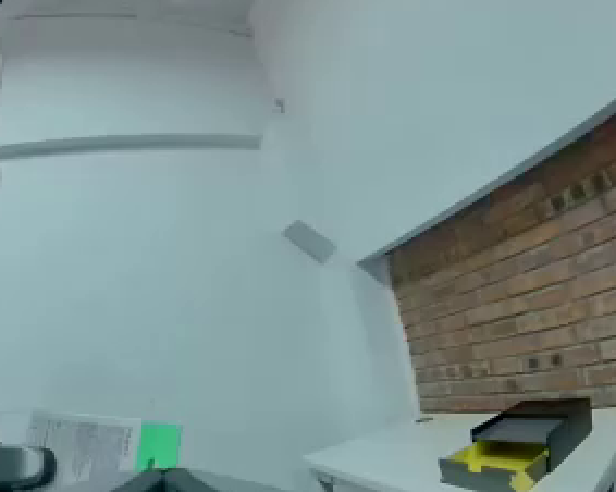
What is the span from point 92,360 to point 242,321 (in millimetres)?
597

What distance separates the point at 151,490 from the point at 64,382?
43.30 inches

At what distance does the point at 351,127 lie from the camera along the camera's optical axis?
146.5 centimetres

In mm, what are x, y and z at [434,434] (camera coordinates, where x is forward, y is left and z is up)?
(1018, -451, -578)

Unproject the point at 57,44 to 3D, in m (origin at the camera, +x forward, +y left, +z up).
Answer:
(1.341, 1.201, 1.185)

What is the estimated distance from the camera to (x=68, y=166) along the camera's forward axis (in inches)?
44.92

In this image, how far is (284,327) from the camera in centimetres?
134.4

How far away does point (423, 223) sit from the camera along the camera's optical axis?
1.215 metres

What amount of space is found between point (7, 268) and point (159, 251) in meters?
0.600

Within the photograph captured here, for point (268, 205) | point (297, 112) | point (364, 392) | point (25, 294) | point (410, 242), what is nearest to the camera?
point (25, 294)

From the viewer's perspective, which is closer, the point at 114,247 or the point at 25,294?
the point at 25,294

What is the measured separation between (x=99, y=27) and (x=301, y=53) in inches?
45.15

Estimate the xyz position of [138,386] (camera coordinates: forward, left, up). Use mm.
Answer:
(939, 553, -477)

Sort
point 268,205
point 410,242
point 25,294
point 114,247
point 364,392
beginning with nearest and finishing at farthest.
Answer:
1. point 25,294
2. point 114,247
3. point 364,392
4. point 410,242
5. point 268,205

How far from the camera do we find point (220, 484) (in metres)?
0.084

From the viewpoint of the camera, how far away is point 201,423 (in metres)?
1.008

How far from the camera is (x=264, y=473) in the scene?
3.453ft

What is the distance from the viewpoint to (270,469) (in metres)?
1.073

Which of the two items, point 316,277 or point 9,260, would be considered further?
point 316,277

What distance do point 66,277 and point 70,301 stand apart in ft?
0.318

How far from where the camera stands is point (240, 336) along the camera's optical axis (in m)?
1.227

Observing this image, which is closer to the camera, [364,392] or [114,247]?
[114,247]

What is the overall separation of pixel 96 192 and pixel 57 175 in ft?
0.638
